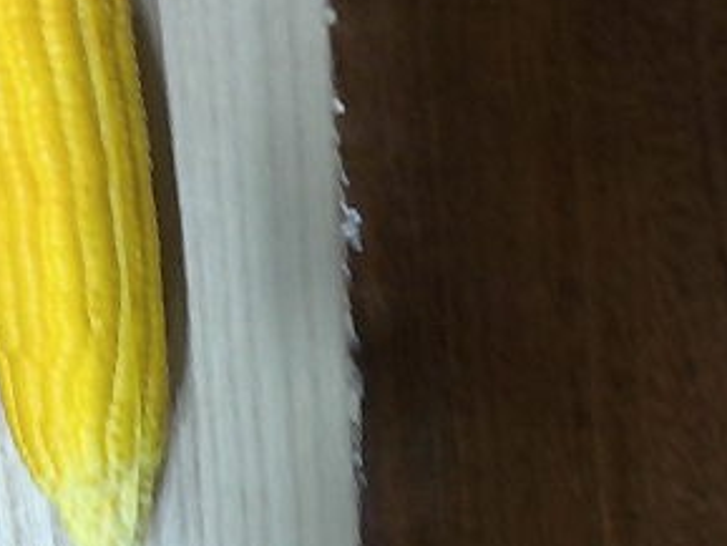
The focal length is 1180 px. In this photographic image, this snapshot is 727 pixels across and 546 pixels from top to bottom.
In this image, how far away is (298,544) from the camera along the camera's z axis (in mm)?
358

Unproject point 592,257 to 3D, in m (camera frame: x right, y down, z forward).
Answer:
(0.050, -0.003, 0.256)

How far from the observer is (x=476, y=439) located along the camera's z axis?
25.8 centimetres

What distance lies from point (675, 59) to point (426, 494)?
0.357 feet

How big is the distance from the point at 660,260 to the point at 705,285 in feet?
0.04

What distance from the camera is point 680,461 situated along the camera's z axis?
0.861 ft

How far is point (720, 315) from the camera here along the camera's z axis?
259 mm

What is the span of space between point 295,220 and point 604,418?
123 millimetres

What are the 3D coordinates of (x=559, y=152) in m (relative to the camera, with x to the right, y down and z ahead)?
(0.042, -0.026, 0.252)

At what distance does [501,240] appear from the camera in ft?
0.83

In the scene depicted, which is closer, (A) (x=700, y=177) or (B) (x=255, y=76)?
(A) (x=700, y=177)

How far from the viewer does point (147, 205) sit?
318 mm

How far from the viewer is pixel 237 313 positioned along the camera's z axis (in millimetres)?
348

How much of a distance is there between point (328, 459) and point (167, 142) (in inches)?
4.14

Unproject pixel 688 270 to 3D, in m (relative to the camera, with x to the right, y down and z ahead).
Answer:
(0.072, -0.001, 0.258)

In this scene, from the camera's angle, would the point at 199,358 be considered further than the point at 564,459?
Yes

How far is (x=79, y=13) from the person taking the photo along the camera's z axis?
0.30 meters

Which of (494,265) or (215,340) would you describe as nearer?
(494,265)

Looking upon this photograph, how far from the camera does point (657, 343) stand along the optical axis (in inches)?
10.19

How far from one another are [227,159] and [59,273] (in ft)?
0.21
